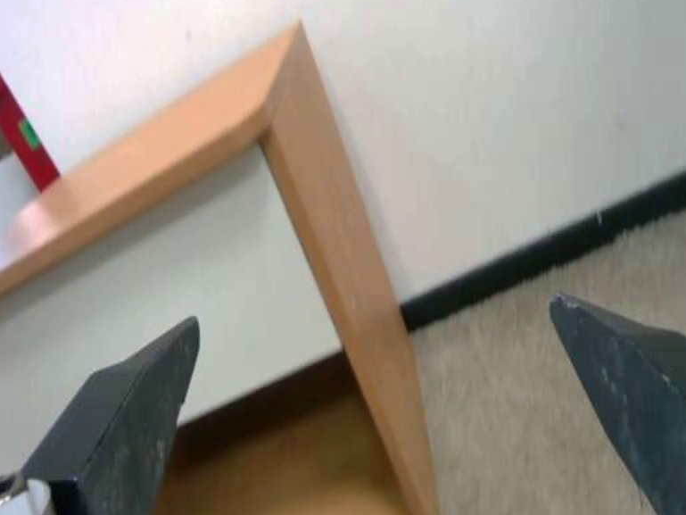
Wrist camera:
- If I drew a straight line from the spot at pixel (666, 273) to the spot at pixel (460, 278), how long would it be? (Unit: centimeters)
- Close to 31.0 cm.
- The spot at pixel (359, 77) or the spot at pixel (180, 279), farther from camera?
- The spot at pixel (359, 77) is the farther one.
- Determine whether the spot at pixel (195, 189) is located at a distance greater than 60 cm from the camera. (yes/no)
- No
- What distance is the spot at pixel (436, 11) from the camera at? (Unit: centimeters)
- That's 61.5 cm.
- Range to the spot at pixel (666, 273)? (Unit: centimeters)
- Estimated at 66.3 cm.
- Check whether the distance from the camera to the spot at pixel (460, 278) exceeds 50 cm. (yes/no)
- Yes
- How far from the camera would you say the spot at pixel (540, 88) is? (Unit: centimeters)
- 66.3 cm or so.
